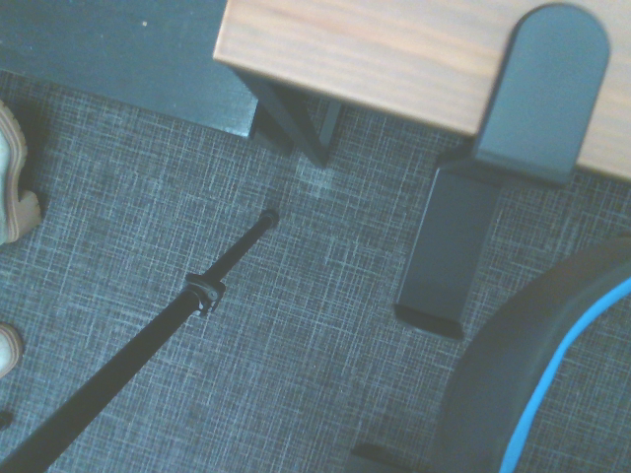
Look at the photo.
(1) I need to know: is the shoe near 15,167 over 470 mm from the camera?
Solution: yes
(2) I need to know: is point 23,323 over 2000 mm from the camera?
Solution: no
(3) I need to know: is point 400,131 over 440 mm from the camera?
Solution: yes
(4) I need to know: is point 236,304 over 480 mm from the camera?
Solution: yes
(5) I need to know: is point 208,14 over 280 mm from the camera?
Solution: yes
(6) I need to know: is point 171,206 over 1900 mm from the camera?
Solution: no
